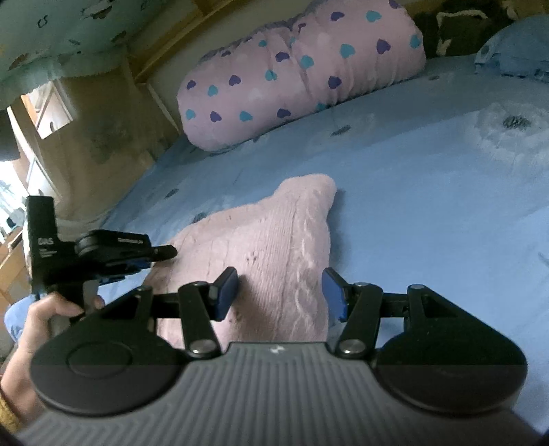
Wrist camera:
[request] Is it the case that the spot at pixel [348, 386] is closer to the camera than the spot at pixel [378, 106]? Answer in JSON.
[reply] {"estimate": true}
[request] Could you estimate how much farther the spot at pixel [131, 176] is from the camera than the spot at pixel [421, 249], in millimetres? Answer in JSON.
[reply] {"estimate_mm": 1008}
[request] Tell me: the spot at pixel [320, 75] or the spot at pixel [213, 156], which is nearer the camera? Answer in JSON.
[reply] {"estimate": "spot at pixel [320, 75]"}
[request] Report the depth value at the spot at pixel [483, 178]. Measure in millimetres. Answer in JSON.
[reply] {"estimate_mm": 210}
